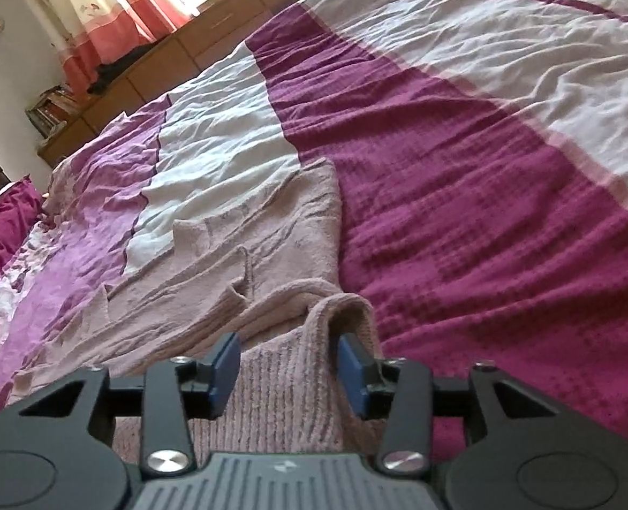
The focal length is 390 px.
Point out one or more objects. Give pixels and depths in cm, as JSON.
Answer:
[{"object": "low wooden cabinet", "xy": [202, 47], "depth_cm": 206.7}]

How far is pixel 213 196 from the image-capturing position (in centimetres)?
49.2

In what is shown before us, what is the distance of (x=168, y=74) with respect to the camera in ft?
6.909

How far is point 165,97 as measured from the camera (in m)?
1.081

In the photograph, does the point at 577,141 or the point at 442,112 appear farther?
the point at 442,112

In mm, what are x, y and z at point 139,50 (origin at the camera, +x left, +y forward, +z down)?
(1075, 2101, -1284)

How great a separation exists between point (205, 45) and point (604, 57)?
2.275m

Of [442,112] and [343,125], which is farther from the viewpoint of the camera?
[343,125]

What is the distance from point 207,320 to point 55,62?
2895mm

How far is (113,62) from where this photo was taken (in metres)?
2.063

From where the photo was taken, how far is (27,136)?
6.960 ft

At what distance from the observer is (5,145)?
1875 millimetres

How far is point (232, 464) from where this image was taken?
56 millimetres

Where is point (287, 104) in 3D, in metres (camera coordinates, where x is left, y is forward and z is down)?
(0.040, 0.603, -0.238)

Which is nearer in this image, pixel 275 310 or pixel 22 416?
pixel 22 416

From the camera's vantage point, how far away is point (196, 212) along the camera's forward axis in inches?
19.77

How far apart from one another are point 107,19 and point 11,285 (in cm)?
198.0

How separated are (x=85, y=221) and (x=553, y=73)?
96.3 cm
